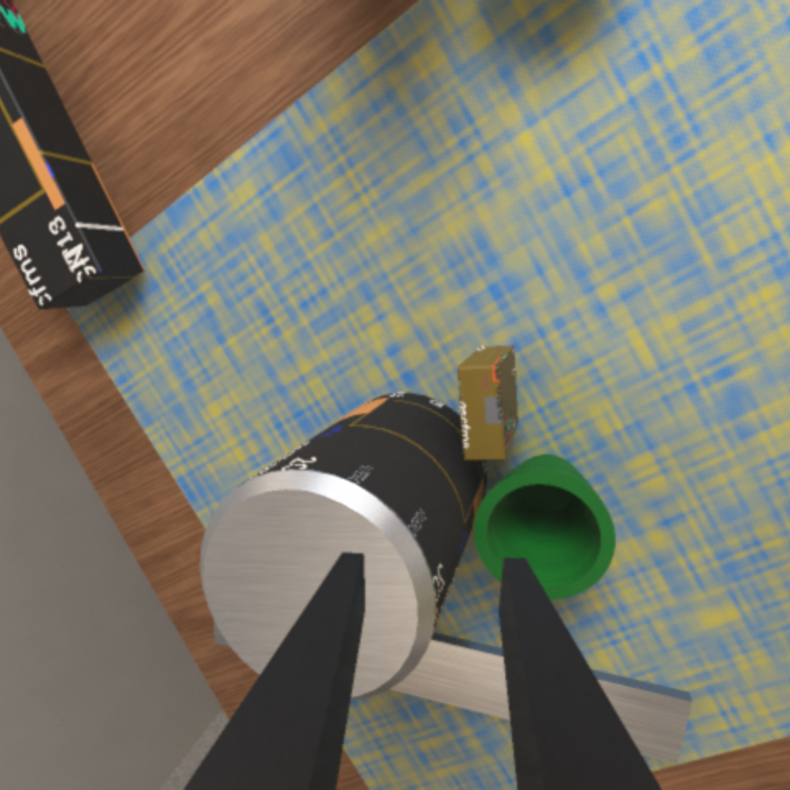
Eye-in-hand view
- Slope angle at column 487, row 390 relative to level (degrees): 0
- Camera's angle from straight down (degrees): 22
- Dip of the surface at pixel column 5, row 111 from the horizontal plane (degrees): 0
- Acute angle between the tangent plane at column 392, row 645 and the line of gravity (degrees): 90
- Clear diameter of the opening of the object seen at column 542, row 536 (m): 0.04
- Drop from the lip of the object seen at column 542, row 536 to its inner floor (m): 0.05
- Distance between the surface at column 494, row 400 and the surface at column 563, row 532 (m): 0.08
